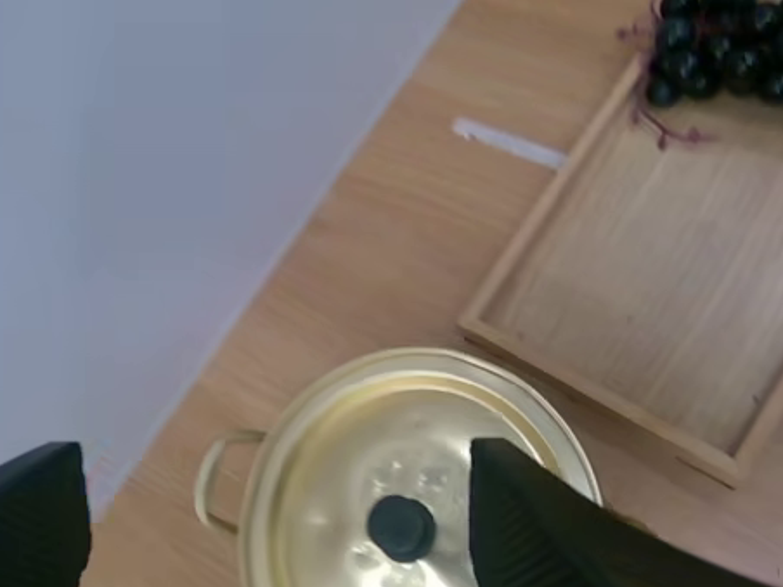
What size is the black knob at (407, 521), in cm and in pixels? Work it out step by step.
Real size ≈ 2.5 cm
Edges: (381, 548), (423, 506)
Size in the image = √((423 - 381)² + (548 - 506)²) = 59 px
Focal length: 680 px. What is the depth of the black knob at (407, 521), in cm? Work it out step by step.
Distance = focal length · real size / size in the image = 680 · 2.5 / 59 = 28.8 cm
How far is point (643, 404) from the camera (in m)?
0.351
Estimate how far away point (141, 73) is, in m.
0.326
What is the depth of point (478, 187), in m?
0.445
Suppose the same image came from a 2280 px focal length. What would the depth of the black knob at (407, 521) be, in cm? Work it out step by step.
Distance = focal length · real size / size in the image = 2280 · 2.5 / 59 = 96.6 cm
